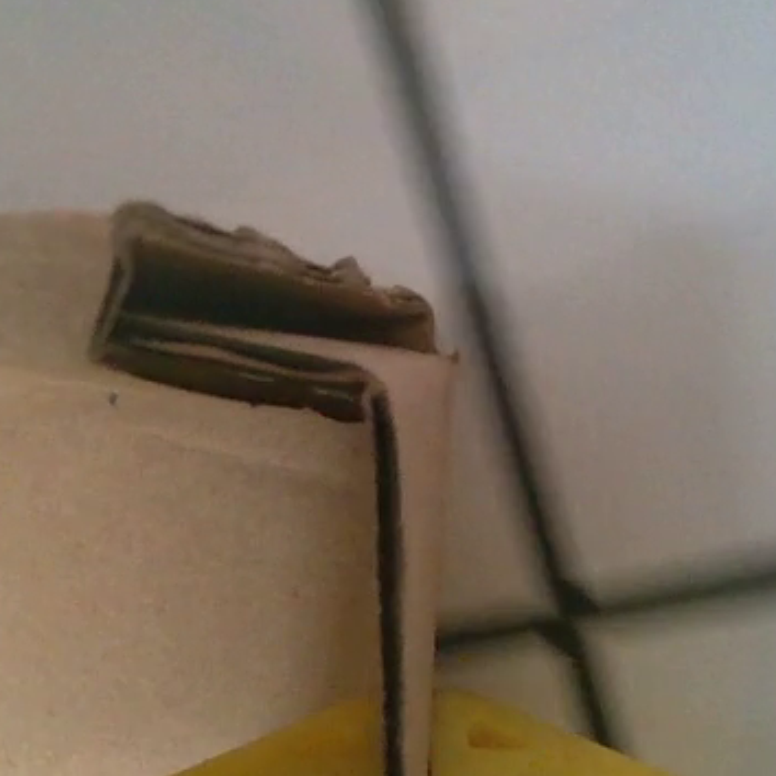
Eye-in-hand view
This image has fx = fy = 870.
i need the depth for the paper box near (16,592)
A rough figure will do. Tell me briefly. In camera coordinates, the paper box near (16,592) has a depth of 0.11 metres.
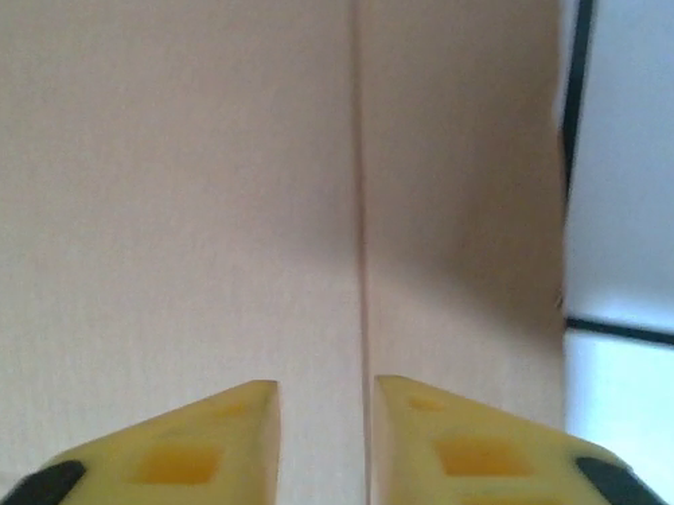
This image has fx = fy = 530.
i need the depth for the cardboard near (154,151)
A rough figure will do. Tell me briefly. In camera coordinates, the cardboard near (154,151) has a depth of 0.16 metres.
